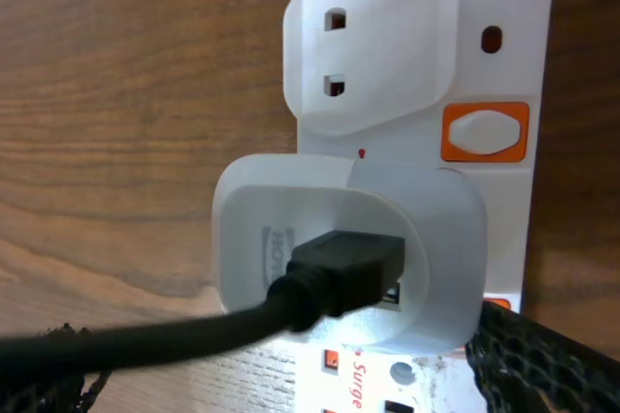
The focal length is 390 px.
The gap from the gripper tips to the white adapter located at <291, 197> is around 1.5 in.
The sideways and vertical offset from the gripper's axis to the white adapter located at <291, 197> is 0.3 in right and 1.4 in up.
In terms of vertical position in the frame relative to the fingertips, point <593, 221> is further up.
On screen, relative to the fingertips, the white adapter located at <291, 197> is higher.
